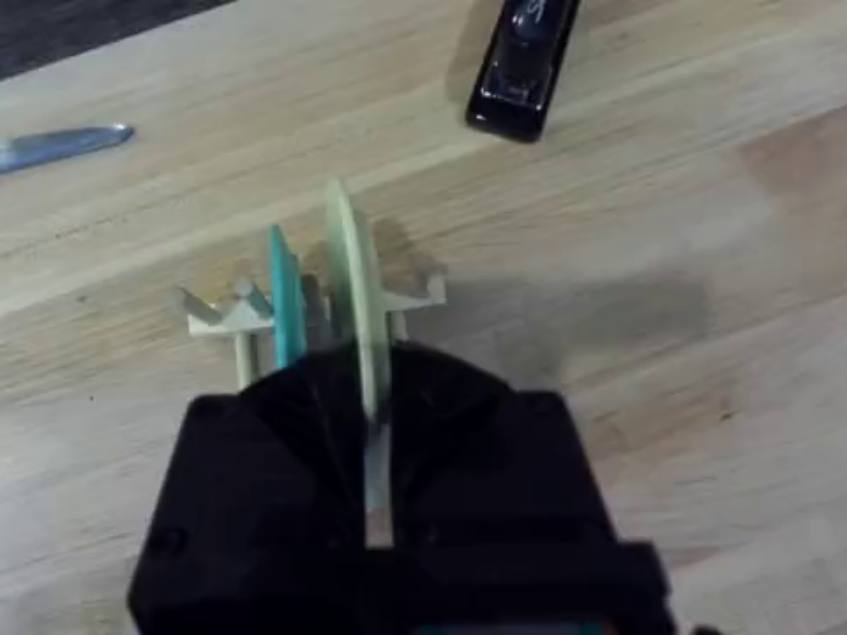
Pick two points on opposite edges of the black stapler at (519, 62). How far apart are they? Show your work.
Actual size ≈ 4.1 cm
Edge pixels: (486, 52), (559, 75)
Size in the image = √((559 - 486)² + (75 - 52)²) = 77 px
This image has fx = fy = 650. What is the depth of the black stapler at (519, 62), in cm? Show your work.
Depth = focal length × actual size / size in the image = 650 × 4.1 / 77 = 34.6 cm
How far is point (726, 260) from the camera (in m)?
0.33
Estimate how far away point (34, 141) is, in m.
0.34
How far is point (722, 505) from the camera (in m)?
0.30
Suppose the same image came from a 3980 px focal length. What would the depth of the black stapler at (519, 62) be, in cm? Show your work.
Depth = focal length × actual size / size in the image = 3980 × 4.1 / 77 = 211.9 cm
